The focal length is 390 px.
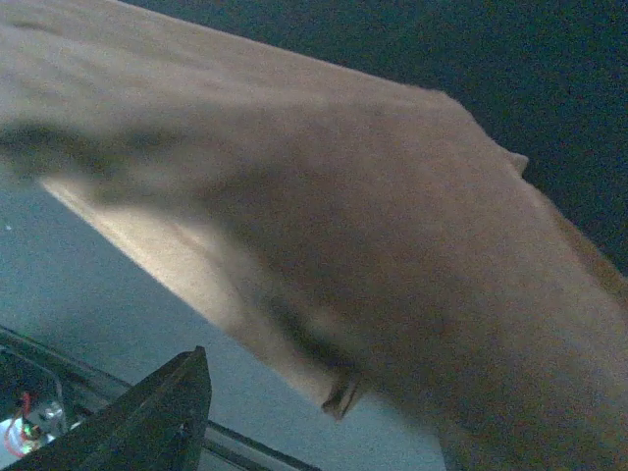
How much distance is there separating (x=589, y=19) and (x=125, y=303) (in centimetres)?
28.7

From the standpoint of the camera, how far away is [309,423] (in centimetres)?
19.5

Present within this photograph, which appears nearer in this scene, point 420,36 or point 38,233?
point 420,36

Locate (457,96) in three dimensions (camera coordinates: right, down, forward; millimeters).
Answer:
(52, -49, 133)

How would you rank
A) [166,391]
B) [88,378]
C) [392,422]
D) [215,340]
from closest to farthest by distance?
1. [166,391]
2. [392,422]
3. [215,340]
4. [88,378]

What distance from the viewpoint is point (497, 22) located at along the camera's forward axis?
0.12 m

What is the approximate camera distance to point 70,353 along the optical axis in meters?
0.33

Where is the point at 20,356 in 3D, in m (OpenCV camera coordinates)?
(-0.277, 0.114, 0.362)

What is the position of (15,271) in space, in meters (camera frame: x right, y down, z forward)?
(-0.284, 0.033, 0.366)

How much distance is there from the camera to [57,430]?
0.34m

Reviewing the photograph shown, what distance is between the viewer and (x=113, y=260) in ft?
0.88

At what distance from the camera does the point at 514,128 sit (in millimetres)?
126

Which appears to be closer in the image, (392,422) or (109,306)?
(392,422)

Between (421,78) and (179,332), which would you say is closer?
(421,78)

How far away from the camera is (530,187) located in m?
0.12

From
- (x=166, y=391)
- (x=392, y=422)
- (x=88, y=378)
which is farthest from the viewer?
(x=88, y=378)

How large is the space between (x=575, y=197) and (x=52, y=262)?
0.36 m

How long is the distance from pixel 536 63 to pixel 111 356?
1.046 feet

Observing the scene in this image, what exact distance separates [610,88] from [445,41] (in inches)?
2.05

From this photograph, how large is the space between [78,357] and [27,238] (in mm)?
115

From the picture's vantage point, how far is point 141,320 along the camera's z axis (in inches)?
10.31

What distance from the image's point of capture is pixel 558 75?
0.12m

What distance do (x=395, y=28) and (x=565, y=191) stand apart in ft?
0.27
